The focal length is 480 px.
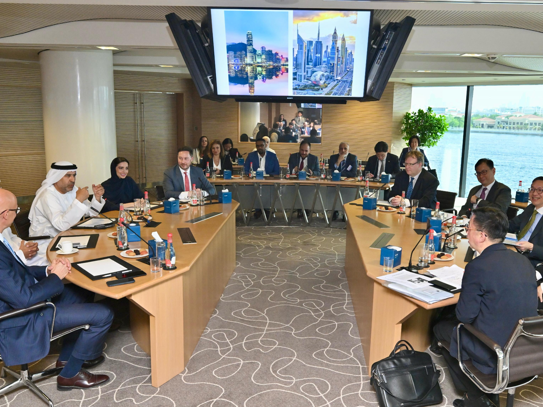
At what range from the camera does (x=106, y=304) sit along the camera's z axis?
4.86m

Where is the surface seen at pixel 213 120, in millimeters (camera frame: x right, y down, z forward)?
(-1425, -2066, 11975)

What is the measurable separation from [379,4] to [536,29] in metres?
2.95

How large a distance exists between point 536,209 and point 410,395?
232cm

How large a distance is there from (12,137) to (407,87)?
9.01 meters

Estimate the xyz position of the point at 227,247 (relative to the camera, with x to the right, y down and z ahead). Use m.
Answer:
(-0.51, 0.51, 5.57)

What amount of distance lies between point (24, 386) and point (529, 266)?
3470 mm

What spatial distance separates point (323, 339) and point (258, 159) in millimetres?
5383

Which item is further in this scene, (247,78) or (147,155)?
(147,155)

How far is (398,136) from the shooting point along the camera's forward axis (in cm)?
1187

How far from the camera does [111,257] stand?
12.3 ft

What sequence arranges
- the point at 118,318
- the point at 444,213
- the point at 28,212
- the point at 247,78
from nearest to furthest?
the point at 118,318 < the point at 444,213 < the point at 247,78 < the point at 28,212

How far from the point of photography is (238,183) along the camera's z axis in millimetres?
8311

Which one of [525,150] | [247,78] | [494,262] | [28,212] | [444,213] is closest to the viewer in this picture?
[494,262]

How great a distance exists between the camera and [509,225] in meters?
4.78

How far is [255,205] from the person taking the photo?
918cm

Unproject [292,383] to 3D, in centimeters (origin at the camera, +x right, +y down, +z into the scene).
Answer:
(16, 131, 348)

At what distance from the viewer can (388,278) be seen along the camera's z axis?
10.9ft

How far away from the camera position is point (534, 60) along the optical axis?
7122 millimetres

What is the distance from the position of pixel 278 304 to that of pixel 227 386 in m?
1.60

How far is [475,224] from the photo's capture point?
9.26ft

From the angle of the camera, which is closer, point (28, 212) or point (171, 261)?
point (171, 261)

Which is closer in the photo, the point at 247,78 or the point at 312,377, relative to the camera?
the point at 312,377
